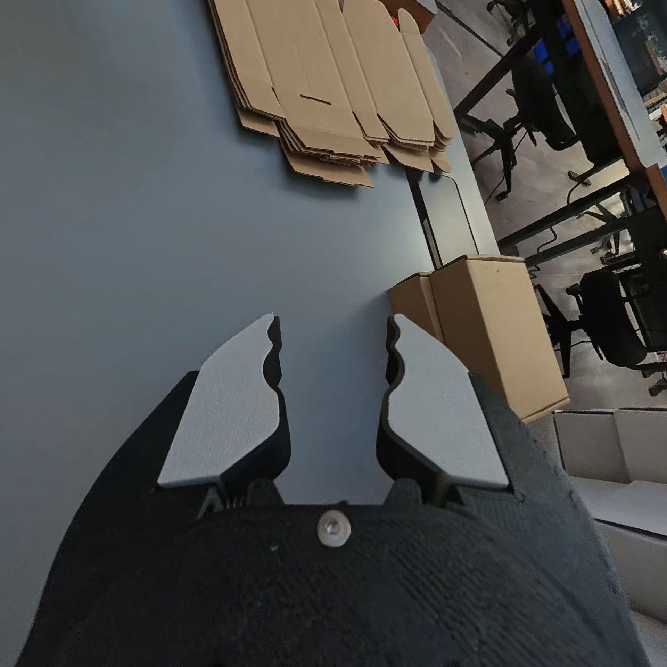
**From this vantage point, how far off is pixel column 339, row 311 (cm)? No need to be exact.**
27 centimeters.

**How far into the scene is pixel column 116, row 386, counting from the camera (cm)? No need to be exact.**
17 centimeters.

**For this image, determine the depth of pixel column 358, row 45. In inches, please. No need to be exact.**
14 inches.

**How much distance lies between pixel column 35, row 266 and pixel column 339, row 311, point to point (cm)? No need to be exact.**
21 centimeters.

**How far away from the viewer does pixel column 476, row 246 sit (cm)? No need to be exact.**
43 centimeters.

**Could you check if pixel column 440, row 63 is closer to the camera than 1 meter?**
No.

